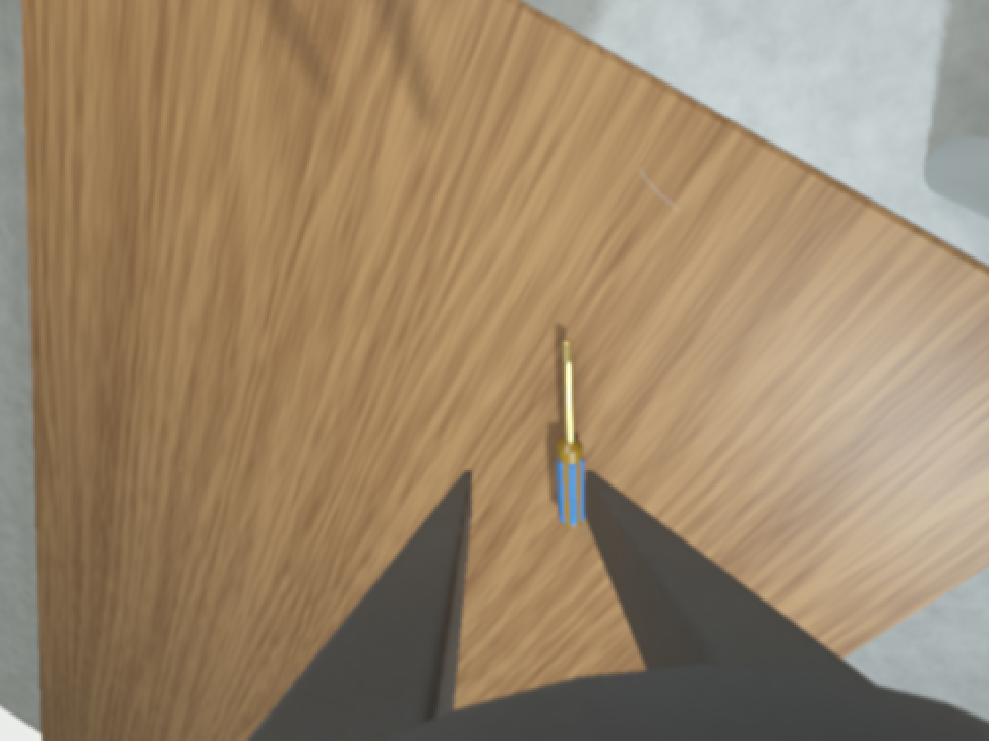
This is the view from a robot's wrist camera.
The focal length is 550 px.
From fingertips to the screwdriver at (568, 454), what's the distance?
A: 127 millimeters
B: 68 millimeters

A: 127 millimeters

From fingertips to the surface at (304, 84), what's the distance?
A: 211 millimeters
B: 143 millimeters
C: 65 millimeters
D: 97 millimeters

A: 211 millimeters

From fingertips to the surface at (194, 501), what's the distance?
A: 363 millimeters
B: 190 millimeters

A: 363 millimeters

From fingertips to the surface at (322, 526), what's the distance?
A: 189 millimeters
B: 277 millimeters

B: 277 millimeters

